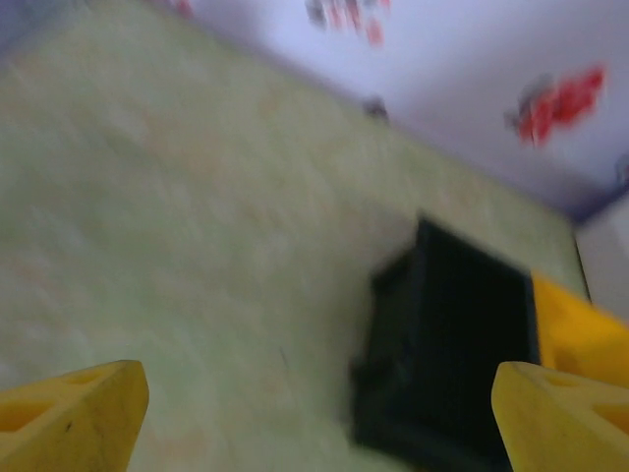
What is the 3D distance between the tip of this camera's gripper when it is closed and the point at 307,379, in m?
0.215

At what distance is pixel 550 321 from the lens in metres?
0.374

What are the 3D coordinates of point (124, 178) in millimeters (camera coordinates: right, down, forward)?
(-159, -48, 321)

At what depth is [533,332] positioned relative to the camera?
304 mm

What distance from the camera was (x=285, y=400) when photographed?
11.02 inches

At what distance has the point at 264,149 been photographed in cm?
40.3

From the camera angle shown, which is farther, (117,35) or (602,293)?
(602,293)

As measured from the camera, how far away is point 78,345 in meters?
0.246

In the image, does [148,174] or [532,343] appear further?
[148,174]

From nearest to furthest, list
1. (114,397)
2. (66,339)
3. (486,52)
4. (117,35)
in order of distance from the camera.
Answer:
1. (114,397)
2. (66,339)
3. (117,35)
4. (486,52)

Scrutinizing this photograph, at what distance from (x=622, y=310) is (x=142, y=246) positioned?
0.520 metres

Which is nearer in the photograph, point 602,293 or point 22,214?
point 22,214

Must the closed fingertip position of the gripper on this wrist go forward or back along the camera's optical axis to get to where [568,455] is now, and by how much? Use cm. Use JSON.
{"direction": "back", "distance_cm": 2.9}

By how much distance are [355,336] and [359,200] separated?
15.5 cm

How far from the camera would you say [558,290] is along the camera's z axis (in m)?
0.350

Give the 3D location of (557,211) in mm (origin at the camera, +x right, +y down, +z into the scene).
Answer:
(375, -37, 590)

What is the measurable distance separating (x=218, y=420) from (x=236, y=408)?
0.014 m

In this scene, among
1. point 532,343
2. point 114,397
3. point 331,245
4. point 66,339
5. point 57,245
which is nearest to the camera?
point 114,397

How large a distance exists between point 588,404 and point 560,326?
37.0 cm

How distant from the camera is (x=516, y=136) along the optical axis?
537 mm

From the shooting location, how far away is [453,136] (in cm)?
55.6

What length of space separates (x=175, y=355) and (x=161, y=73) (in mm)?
294

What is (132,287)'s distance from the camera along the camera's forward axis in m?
0.278

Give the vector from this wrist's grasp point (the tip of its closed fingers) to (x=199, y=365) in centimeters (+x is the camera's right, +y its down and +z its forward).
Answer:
(-8.2, 6.1, 17.4)

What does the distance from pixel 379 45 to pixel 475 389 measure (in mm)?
401

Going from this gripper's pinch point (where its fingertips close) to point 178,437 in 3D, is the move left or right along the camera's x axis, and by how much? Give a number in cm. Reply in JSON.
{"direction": "left", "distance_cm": 8.7}

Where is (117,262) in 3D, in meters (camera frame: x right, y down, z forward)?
(-0.145, 0.019, 0.283)
